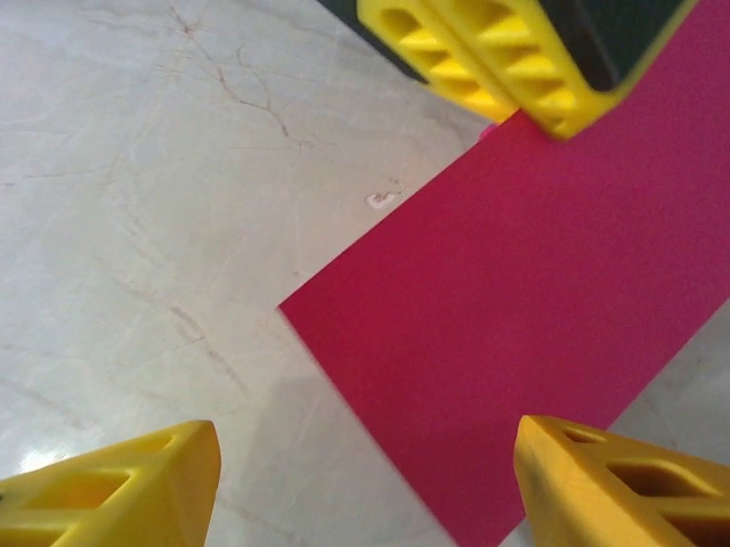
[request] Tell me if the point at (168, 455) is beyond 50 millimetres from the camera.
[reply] Yes.
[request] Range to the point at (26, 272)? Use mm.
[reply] 132
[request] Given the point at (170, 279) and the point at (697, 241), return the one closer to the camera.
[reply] point at (697, 241)
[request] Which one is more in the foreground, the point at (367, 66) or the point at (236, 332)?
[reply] point at (236, 332)
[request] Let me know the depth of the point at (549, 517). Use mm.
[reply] 79
